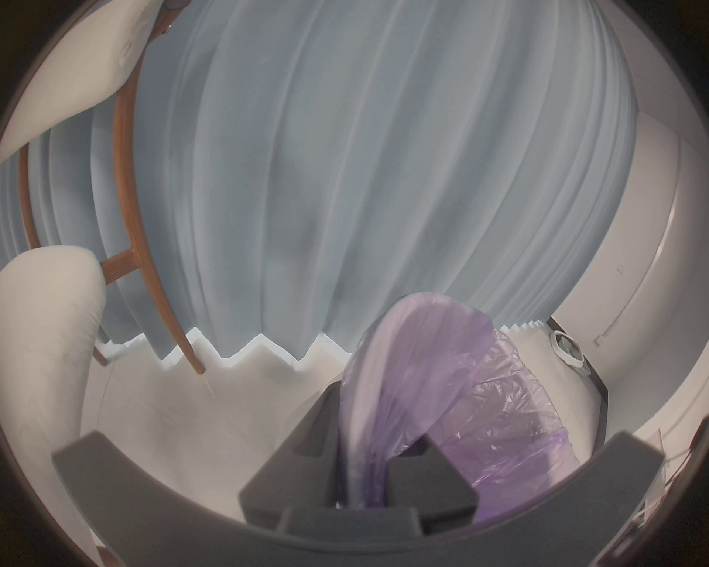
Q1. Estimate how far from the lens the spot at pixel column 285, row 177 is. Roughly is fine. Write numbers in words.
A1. Twenty-eight centimetres.

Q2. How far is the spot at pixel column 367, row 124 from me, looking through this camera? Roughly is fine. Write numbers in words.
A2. Twenty-three centimetres.

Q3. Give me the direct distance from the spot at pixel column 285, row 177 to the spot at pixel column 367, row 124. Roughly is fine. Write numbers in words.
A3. Fifteen centimetres.

